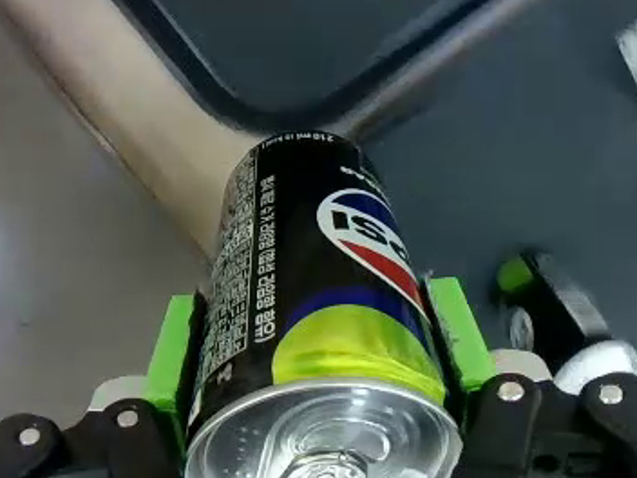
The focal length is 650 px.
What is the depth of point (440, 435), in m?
0.10
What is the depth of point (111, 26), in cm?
34.0
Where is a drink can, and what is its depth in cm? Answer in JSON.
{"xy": [323, 428], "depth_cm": 9.7}
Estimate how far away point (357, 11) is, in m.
0.34
